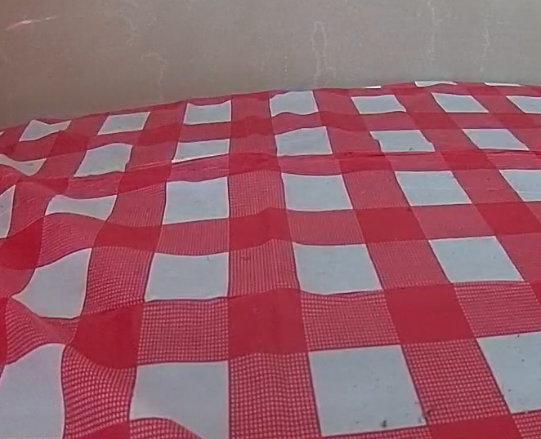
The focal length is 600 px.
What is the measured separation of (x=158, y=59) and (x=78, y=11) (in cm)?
7.0

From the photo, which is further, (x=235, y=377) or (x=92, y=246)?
(x=92, y=246)

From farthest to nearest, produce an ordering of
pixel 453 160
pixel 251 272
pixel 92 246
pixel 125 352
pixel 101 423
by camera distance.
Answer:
pixel 453 160 → pixel 92 246 → pixel 251 272 → pixel 125 352 → pixel 101 423

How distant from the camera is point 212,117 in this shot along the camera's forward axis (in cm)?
37.8

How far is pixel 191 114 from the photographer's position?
1.268 feet

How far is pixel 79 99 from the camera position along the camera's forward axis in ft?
1.398

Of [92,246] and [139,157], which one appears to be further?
[139,157]

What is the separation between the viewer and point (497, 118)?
1.202ft

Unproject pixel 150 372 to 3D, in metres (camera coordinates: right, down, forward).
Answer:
(-0.038, 0.046, 0.182)

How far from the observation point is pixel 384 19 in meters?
0.416

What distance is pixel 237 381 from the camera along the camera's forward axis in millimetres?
177

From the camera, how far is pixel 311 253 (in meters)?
0.236

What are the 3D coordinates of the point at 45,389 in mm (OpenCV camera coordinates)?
(-71, 50, 175)

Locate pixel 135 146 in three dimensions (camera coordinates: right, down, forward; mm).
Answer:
(-78, -43, 344)

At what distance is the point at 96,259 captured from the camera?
9.38 inches

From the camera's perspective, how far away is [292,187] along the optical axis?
0.937 feet

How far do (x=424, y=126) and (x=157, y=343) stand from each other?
22.5cm

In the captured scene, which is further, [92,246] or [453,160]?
[453,160]

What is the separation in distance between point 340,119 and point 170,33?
142 millimetres

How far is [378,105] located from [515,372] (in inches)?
9.67

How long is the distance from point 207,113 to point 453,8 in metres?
0.193

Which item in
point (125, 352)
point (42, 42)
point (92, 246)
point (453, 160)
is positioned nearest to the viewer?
point (125, 352)

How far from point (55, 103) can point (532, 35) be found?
1.171 ft
